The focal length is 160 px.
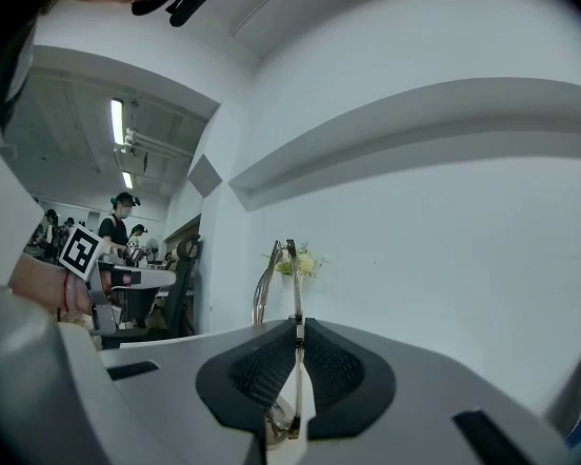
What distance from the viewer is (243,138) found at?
928 millimetres

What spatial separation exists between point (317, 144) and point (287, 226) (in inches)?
14.77

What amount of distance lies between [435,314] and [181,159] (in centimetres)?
392.8

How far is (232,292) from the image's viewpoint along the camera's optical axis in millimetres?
889

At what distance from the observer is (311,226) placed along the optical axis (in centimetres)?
64.2

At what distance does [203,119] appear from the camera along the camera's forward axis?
7.138 feet

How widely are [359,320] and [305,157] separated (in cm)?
67.8

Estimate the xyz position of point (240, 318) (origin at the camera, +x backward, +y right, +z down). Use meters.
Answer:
(-0.894, -0.319, 0.527)

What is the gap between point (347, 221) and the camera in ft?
1.746

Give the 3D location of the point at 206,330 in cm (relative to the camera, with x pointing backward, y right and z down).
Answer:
(-80.3, -51.3, 57.8)

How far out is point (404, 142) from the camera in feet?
1.385

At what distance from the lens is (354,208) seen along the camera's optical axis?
1.718 ft

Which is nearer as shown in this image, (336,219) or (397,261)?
(397,261)

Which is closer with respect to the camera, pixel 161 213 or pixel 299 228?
pixel 299 228

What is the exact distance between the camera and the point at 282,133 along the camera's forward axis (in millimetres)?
629

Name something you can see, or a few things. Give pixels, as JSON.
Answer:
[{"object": "glasses", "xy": [298, 291]}]

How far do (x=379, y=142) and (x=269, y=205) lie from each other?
0.600m

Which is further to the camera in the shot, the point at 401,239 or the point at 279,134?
the point at 279,134
